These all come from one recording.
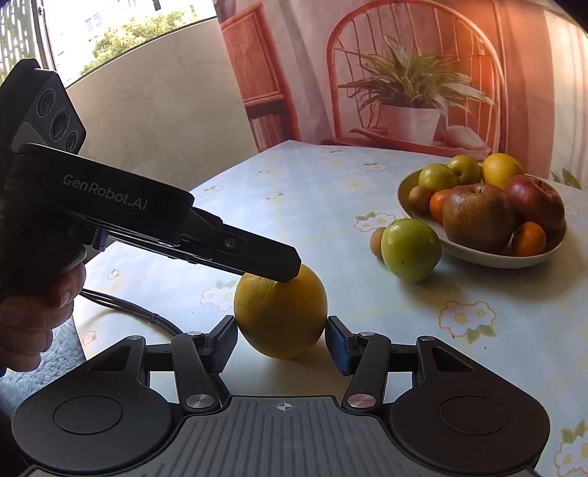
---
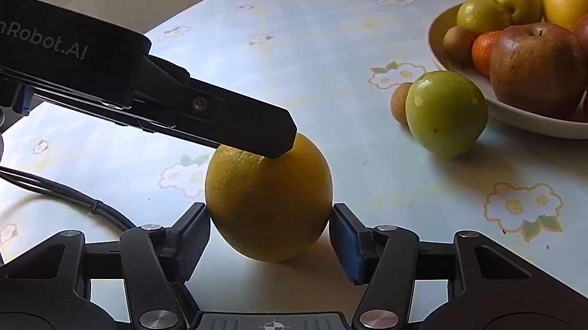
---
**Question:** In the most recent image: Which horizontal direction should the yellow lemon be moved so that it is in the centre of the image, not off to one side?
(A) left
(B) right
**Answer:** (A)

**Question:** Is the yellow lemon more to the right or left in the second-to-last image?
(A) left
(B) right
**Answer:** (B)

